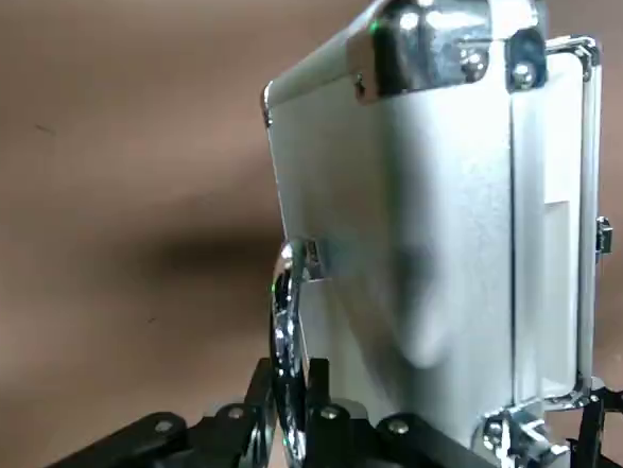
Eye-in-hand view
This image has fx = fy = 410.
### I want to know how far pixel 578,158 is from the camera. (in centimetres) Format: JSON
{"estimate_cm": 25.0}

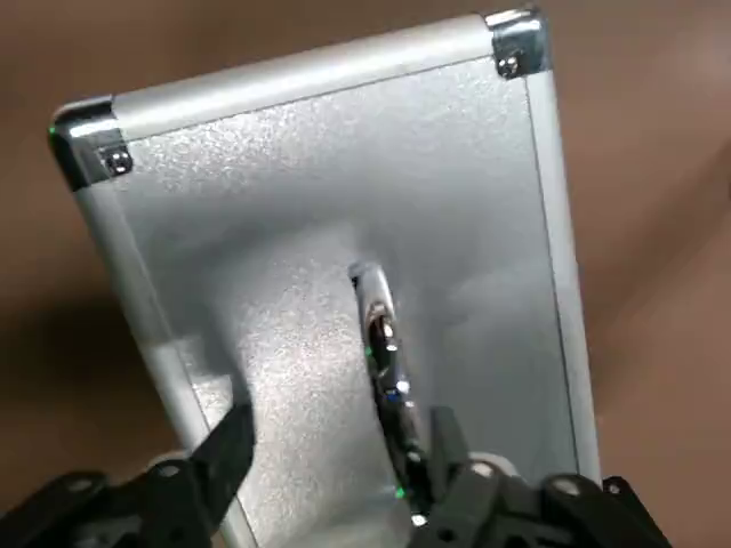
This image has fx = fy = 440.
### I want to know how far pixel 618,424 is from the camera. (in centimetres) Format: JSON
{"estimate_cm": 38.1}

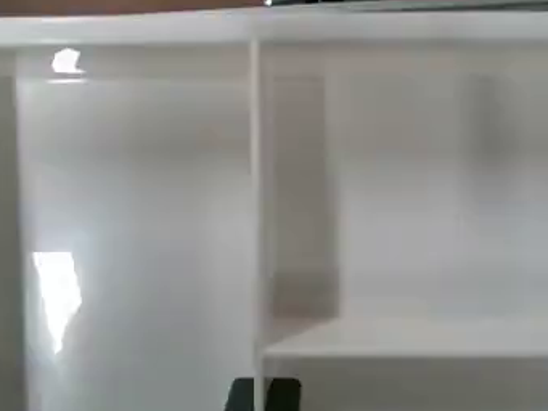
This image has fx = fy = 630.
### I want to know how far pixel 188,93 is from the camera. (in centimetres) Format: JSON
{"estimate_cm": 16.7}

